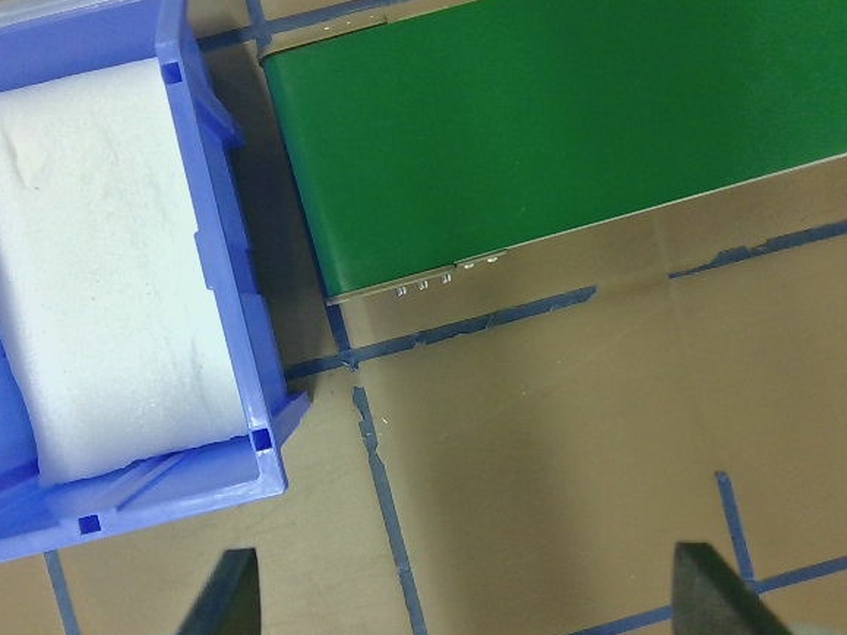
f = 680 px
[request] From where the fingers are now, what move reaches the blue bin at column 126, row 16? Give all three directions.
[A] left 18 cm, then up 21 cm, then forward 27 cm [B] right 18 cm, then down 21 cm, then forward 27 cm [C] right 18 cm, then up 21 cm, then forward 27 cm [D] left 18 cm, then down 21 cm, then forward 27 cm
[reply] [A] left 18 cm, then up 21 cm, then forward 27 cm
